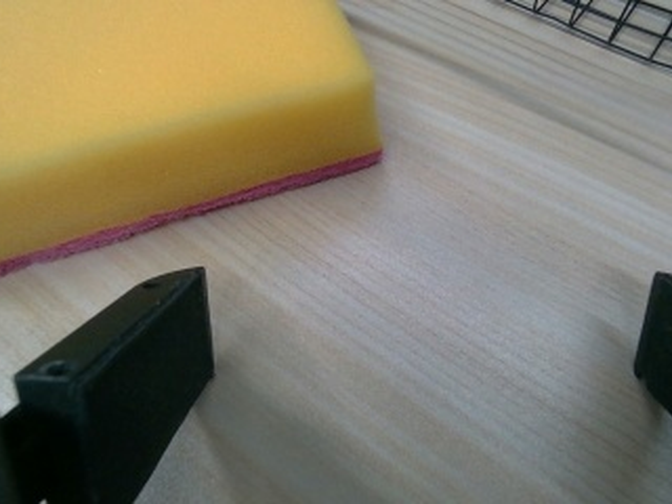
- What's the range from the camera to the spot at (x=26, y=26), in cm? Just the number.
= 11.1
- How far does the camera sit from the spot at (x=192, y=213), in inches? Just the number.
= 4.6
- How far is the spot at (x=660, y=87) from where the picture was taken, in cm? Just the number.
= 12.7
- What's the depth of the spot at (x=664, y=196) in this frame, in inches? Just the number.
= 4.3
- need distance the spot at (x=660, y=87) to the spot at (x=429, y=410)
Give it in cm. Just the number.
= 11.8
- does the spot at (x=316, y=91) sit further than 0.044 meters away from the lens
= Yes.
